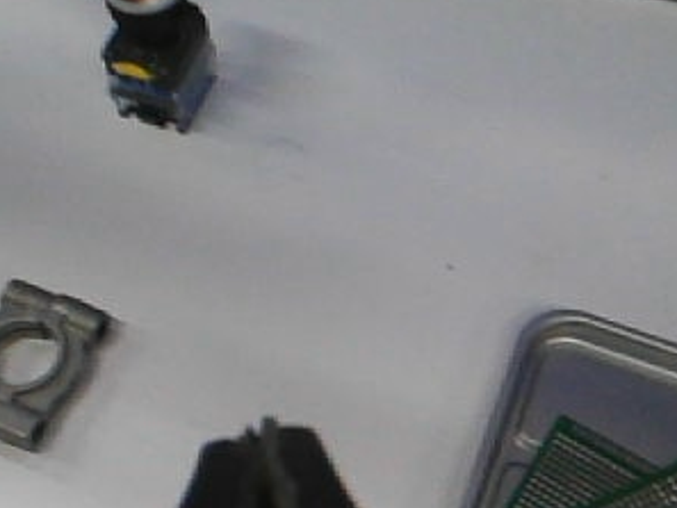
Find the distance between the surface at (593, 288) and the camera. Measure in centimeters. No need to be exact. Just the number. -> 39
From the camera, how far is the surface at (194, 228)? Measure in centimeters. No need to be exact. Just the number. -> 41
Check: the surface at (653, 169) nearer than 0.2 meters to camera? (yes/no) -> No
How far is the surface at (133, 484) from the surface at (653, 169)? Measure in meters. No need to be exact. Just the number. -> 0.22
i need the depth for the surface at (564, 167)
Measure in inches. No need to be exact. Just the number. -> 17
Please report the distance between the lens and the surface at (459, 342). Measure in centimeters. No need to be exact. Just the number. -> 38
